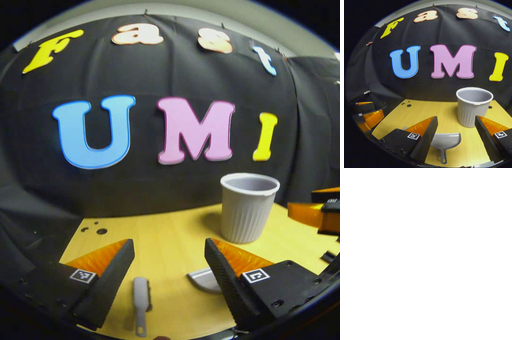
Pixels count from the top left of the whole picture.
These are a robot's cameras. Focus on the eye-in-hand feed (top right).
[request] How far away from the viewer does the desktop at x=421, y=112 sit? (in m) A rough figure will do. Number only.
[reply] 0.67
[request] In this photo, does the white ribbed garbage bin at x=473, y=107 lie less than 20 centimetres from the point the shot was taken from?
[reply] No
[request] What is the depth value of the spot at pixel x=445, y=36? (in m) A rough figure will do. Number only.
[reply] 0.43
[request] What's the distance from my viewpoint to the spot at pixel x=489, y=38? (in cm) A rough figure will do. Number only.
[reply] 32
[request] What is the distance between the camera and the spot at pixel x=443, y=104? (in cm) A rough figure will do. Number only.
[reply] 74
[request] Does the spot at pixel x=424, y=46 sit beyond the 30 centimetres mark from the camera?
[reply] Yes
